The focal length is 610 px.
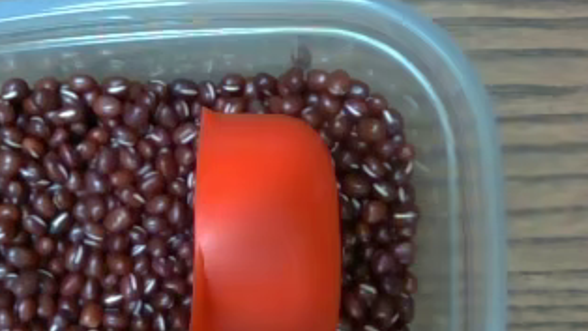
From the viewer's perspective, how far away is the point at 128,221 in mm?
161

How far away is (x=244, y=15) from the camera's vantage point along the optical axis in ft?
0.452

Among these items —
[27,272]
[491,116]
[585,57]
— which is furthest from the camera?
[585,57]

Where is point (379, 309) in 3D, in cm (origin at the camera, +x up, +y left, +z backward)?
(-3.8, -2.2, -16.4)

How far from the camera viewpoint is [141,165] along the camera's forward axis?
0.164 metres

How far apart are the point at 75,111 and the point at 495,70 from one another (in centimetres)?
13.4

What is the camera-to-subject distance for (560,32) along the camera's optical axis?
211mm

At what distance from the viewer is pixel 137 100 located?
16.6 cm

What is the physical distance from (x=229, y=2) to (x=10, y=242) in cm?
8.6

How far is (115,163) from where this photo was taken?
16.4 cm

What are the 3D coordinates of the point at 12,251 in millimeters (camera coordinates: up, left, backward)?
(-23, 76, -155)

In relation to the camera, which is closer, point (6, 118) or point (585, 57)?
point (6, 118)

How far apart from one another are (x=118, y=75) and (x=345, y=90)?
0.062m

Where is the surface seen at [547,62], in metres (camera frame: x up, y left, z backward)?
(0.033, -0.081, -0.210)

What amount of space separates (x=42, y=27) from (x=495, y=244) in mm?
110

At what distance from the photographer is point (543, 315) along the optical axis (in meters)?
0.204

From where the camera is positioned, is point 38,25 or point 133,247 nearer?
point 38,25

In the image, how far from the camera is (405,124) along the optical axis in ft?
0.558

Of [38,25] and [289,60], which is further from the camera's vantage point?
[289,60]

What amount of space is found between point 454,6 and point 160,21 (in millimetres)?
110

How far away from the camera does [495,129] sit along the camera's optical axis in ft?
0.439

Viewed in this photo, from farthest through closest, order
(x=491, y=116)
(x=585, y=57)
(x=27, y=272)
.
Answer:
(x=585, y=57)
(x=27, y=272)
(x=491, y=116)

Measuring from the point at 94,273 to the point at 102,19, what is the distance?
2.69 inches
